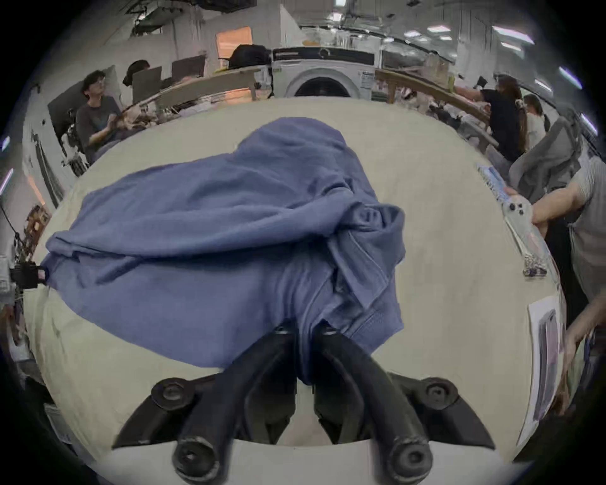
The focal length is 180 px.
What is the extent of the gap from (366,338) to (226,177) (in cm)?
17.9

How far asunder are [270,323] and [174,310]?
0.07 metres

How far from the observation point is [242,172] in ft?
0.52

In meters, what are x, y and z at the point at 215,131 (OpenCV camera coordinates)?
(-0.206, -0.260, 0.335)

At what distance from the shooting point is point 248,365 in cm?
6.2

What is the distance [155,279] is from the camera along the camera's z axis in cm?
11.2

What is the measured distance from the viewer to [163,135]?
41.5 centimetres

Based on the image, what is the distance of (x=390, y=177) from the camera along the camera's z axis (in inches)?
8.05

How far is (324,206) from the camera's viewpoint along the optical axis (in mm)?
117

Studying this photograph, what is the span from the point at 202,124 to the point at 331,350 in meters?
0.60

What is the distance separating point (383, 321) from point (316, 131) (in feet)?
0.65

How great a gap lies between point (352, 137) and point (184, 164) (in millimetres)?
276

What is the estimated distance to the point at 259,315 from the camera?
0.345ft

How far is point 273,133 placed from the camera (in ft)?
0.57

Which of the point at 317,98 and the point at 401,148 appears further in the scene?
the point at 317,98

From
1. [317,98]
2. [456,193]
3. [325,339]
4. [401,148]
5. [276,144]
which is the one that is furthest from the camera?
[317,98]

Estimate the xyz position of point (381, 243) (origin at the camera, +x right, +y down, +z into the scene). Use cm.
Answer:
(5.2, 0.0, 11.2)

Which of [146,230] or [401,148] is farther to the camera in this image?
[401,148]

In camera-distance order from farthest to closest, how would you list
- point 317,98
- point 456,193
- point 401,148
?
point 317,98 → point 401,148 → point 456,193

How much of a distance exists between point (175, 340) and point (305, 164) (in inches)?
7.08

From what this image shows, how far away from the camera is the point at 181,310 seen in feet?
0.34

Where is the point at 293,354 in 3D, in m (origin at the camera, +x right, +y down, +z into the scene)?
(-0.005, 0.057, 0.080)

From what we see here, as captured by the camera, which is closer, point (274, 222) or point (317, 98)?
point (274, 222)
